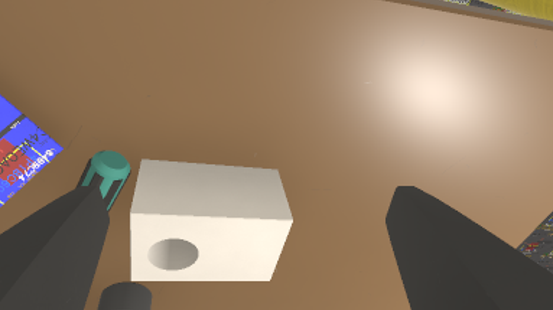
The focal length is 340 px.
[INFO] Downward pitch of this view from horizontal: 51 degrees
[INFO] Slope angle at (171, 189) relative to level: 90 degrees
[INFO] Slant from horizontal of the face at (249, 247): 0 degrees
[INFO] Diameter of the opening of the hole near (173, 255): 0.03 m
